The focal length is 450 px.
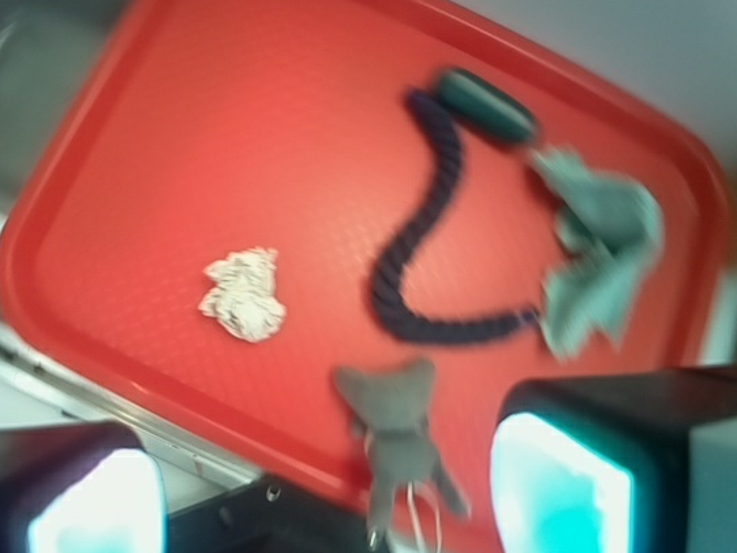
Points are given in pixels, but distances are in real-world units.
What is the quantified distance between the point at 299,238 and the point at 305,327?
2.02 inches

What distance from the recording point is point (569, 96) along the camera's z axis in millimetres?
292

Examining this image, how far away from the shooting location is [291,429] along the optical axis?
0.819 feet

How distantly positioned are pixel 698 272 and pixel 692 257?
11 mm

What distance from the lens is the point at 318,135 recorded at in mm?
268

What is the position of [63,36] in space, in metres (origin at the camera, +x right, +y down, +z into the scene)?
(-0.190, -0.151, 0.252)

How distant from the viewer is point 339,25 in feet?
0.910

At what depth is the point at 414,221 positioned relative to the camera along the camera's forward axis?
0.256m

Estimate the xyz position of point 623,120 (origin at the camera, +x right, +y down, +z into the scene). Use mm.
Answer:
(167, -101, 294)

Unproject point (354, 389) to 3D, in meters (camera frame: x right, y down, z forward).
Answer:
(-0.007, 0.060, 0.240)

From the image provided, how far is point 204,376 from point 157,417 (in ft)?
0.106

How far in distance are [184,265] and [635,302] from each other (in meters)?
0.276

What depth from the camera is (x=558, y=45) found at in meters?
0.283

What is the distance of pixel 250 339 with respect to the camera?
0.778ft

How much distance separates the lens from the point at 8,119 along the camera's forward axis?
244 millimetres

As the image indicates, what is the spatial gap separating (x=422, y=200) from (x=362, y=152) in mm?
46

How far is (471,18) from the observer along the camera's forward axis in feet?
0.918

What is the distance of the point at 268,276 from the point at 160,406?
8.9 cm
